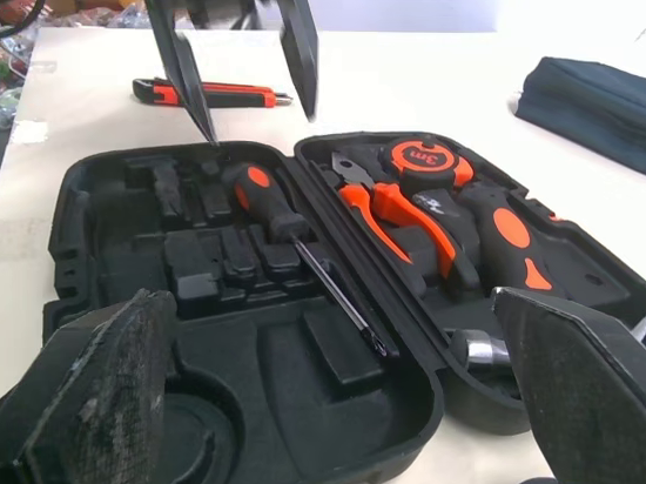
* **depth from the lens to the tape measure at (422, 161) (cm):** 33.6
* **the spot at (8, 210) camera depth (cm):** 27.7
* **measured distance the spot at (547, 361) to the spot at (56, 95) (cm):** 48.3
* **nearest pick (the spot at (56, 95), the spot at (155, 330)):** spot at (155, 330)
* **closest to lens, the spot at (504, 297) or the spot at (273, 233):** spot at (504, 297)
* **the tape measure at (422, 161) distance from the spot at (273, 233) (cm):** 13.7
